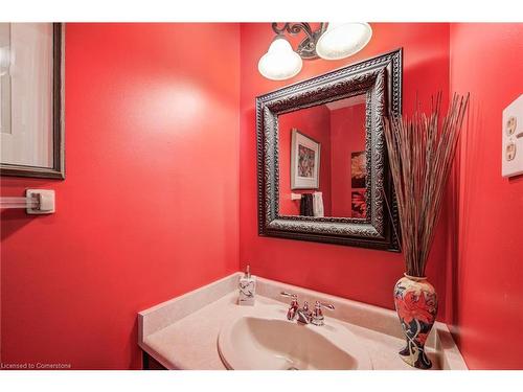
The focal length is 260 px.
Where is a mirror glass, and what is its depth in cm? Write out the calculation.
Position in the image: (323, 160)
Edge pixels: (317, 216), (332, 101)
Span in pixels = sqrt((332 - 317)^2 + (216 - 101)^2) = 116 px
Physical span ≈ 45.8 cm
Distance = focal length * physical span / span in pixels = 260 * 45.8 / 116 = 102.7 cm
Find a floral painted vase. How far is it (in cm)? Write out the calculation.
Position in the image: (415, 317)
Edge pixels: (412, 276), (418, 368)
Span in pixels = sqrt((418 - 412)^2 + (368 - 276)^2) = 92 px
Physical span ≈ 26.2 cm
Distance = focal length * physical span / span in pixels = 260 * 26.2 / 92 = 74.0 cm
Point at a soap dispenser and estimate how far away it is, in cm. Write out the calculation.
Position in the image: (247, 289)
Edge pixels: (246, 304), (248, 264)
Span in pixels = sqrt((248 - 246)^2 + (304 - 264)^2) = 40 px
Physical span ≈ 16.7 cm
Distance = focal length * physical span / span in pixels = 260 * 16.7 / 40 = 108.5 cm
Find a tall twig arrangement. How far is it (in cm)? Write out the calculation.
Position in the image: (423, 173)
Edge pixels: (408, 273), (439, 93)
Span in pixels = sqrt((439 - 408)^2 + (273 - 93)^2) = 183 px
Physical span ≈ 51.7 cm
Distance = focal length * physical span / span in pixels = 260 * 51.7 / 183 = 73.5 cm
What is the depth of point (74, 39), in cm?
73.4
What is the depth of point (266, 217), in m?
1.15
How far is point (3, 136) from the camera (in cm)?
62.9
